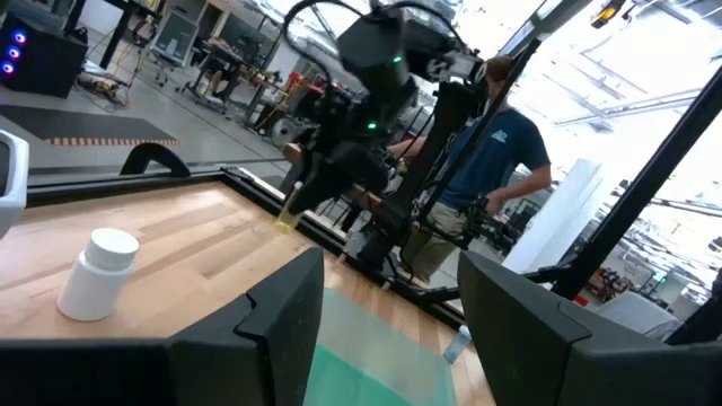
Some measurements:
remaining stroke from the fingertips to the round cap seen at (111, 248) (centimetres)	17
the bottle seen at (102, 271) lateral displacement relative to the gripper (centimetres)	22 to the left
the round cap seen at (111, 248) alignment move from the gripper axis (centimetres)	22 to the left, 8 down
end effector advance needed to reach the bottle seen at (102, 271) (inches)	6
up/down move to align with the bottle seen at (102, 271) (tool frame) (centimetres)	10 down
